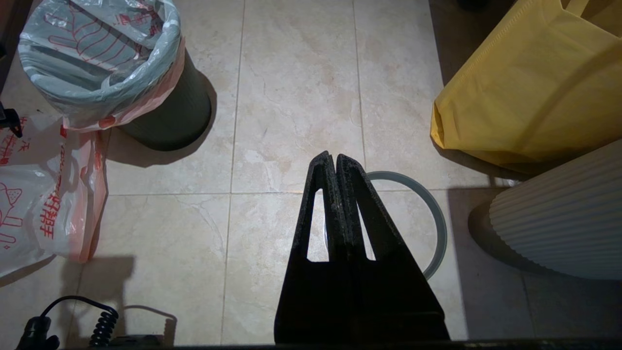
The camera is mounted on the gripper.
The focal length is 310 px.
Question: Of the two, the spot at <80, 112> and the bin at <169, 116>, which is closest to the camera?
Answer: The spot at <80, 112>.

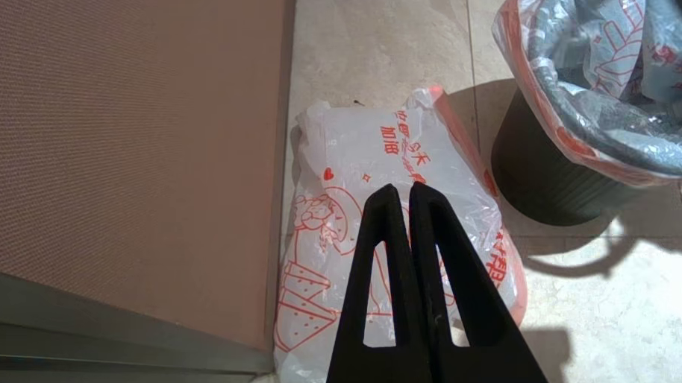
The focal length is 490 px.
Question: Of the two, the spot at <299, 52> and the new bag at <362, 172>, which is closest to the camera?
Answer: The new bag at <362, 172>.

